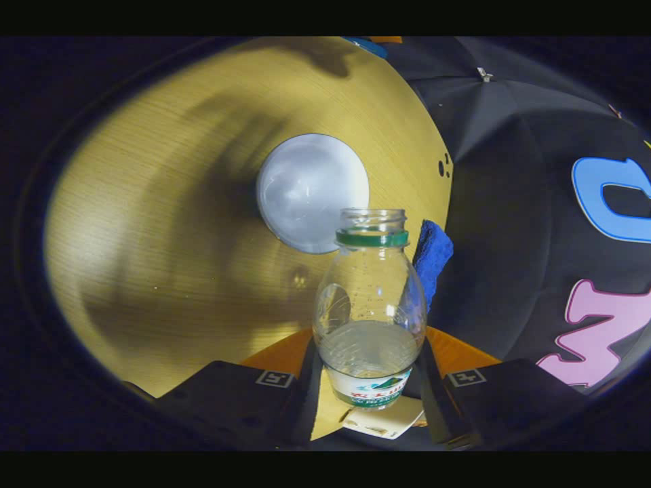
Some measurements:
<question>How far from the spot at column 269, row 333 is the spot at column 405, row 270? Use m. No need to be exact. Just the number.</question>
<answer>0.12</answer>
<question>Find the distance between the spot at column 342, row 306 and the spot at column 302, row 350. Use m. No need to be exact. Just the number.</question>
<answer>0.04</answer>
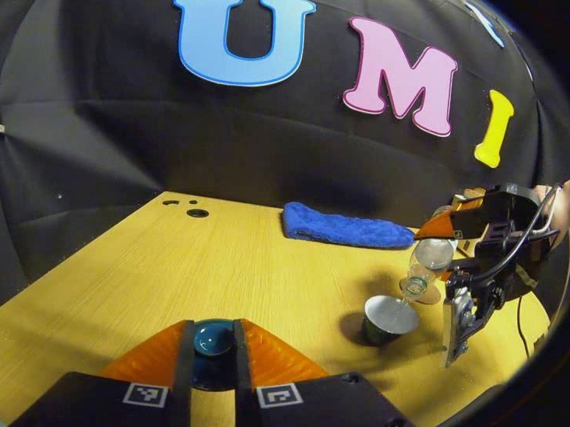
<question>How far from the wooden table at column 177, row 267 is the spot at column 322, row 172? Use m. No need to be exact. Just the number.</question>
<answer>0.45</answer>
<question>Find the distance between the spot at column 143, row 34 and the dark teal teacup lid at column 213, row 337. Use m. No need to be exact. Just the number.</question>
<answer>0.69</answer>
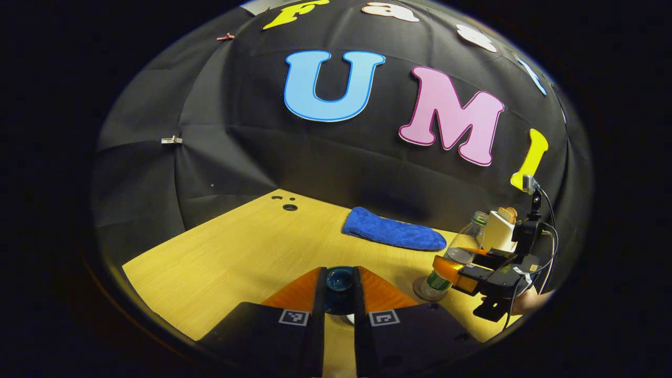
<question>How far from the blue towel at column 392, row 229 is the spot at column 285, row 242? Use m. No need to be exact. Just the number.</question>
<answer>0.35</answer>
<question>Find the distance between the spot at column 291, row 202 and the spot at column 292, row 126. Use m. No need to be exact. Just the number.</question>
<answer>0.33</answer>
